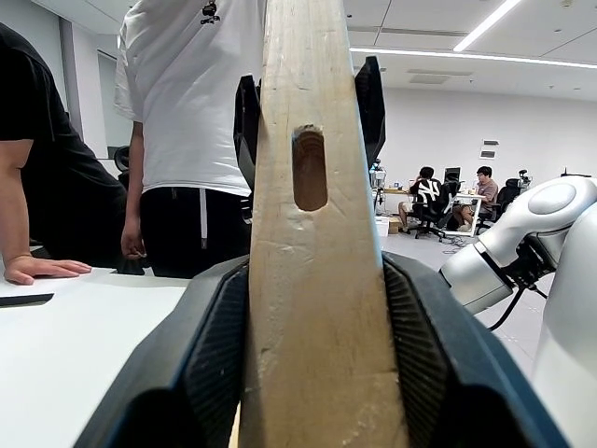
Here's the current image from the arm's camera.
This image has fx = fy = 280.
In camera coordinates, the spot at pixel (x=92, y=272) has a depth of 77.6 cm.
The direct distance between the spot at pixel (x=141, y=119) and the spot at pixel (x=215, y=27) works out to 31.8 cm.
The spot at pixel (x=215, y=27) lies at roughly 73.8 cm from the camera.
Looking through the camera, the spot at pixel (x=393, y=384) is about 6.7 cm away.
